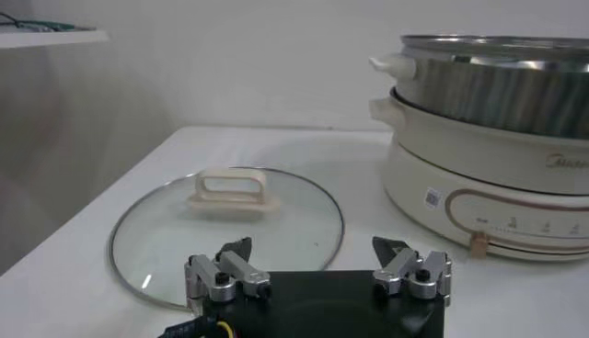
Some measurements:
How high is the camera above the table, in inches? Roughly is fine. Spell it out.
Nine inches.
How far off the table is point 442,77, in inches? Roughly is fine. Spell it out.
Seven inches.
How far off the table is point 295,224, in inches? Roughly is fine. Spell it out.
Zero inches.
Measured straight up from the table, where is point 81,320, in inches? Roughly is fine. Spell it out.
Zero inches.
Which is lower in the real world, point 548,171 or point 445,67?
Point 548,171.
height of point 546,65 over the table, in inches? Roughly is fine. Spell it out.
Eight inches.
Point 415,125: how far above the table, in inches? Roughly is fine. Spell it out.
Five inches.
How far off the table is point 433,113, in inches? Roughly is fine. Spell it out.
Six inches.
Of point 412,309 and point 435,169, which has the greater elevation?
Point 412,309.
